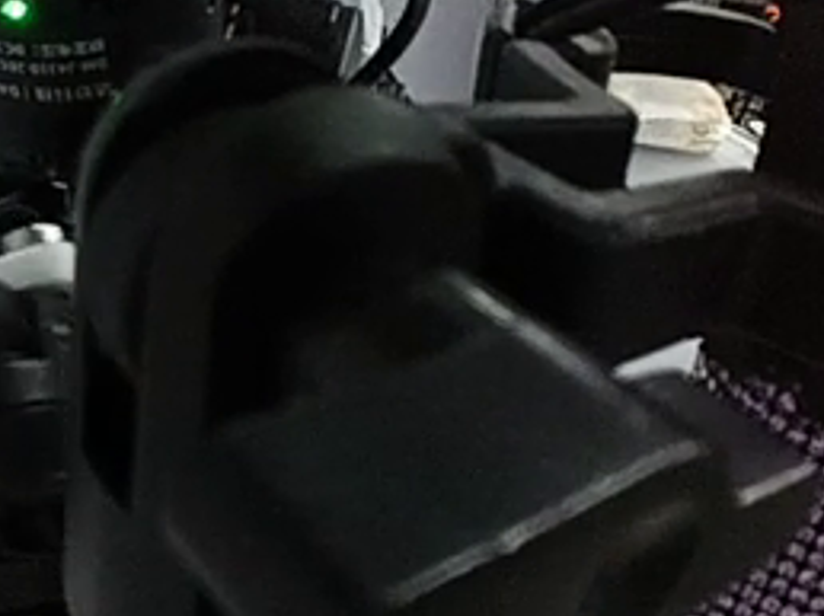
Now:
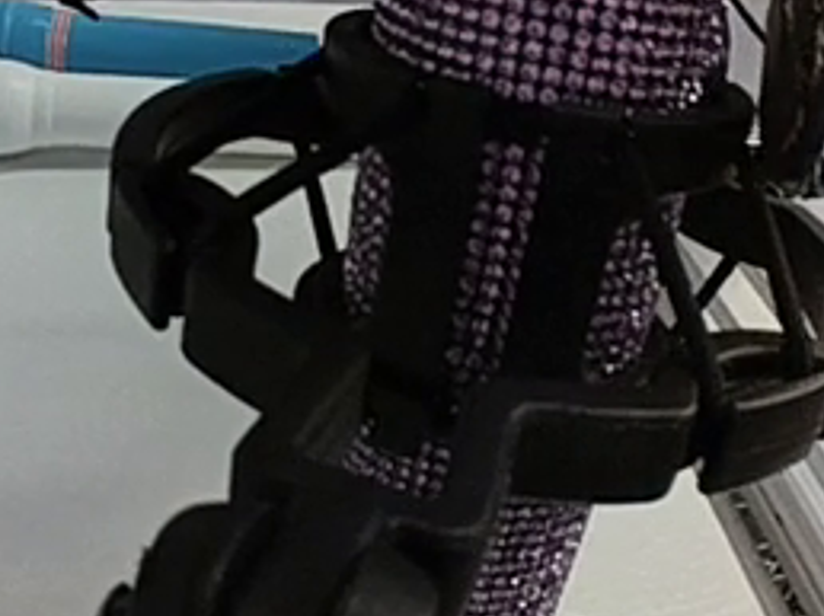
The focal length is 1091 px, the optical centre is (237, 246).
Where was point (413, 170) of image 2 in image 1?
moved
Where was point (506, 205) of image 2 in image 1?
moved
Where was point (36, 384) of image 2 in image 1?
out of view
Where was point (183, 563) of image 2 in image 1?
on the gripper
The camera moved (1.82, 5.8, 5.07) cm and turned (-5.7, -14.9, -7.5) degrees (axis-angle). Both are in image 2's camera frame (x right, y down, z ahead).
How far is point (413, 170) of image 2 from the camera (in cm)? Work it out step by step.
In image 1: it moved, so can't triangulate
Depth by eye ≈ 10.3 cm
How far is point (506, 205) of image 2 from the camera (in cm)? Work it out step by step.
In image 1: it moved, so can't triangulate
Depth by eye ≈ 10.0 cm
